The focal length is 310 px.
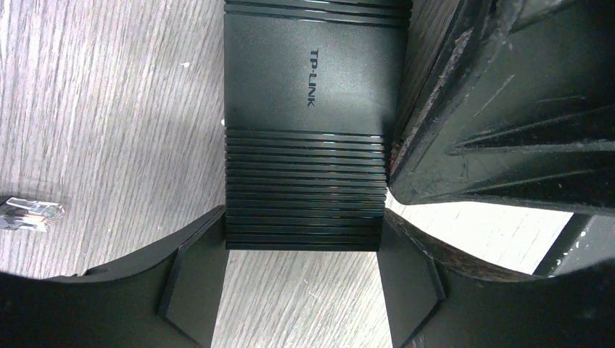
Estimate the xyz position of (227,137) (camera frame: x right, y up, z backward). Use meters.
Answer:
(-0.030, 0.014, -0.116)

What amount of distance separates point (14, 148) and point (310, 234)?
0.13 m

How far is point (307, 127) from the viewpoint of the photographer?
118 millimetres

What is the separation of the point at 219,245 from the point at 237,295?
56 mm

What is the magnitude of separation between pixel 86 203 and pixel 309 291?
0.388 ft

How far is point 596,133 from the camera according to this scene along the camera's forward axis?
2.88 inches

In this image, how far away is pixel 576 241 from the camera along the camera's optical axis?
17.6cm

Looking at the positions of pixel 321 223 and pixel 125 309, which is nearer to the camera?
pixel 125 309

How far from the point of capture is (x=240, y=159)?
0.12m

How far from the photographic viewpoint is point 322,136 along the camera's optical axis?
0.12 meters

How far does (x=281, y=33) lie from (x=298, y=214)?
2.64 inches

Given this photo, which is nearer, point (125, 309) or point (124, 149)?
point (125, 309)

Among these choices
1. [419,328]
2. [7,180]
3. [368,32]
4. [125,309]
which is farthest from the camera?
[7,180]

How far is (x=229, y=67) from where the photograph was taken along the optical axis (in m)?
0.11

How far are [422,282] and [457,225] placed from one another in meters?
0.09

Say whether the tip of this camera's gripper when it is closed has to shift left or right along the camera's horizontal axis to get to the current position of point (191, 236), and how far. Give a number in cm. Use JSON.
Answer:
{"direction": "left", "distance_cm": 3.5}

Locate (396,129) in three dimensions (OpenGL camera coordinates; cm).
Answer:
(4.1, 2.1, -14.6)

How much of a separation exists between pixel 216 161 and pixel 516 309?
124mm

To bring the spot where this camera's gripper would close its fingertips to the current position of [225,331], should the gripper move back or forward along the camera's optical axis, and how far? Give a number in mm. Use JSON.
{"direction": "forward", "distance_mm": 24}

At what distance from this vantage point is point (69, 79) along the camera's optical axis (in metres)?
0.13

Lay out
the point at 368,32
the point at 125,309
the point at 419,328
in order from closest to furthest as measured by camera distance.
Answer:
the point at 125,309 < the point at 419,328 < the point at 368,32

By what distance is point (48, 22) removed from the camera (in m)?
0.12

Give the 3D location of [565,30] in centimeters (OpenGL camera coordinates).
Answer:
(5.4, 3.0, -6.4)

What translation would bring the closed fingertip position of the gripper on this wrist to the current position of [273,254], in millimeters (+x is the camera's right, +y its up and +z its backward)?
(-14, -23, -12)

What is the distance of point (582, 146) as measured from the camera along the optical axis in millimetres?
75

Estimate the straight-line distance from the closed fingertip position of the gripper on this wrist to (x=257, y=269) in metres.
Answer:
0.04
